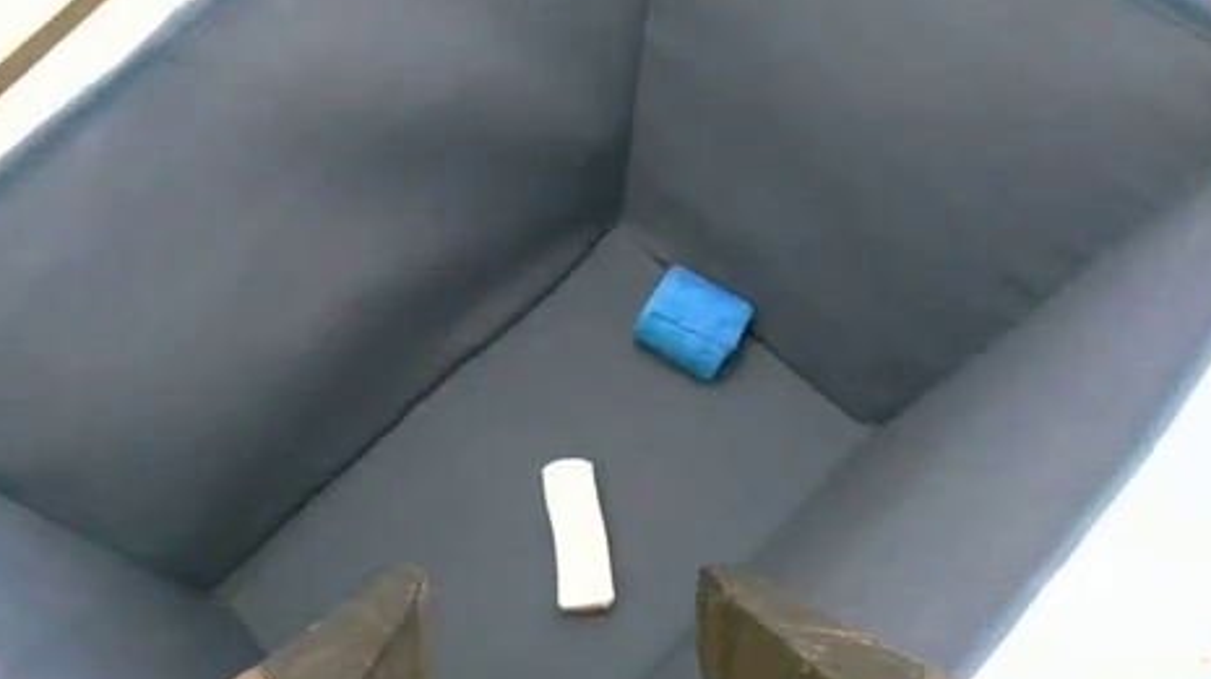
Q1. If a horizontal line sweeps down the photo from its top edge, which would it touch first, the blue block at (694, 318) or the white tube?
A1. The blue block.

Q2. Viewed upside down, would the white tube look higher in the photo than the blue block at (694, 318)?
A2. Yes.

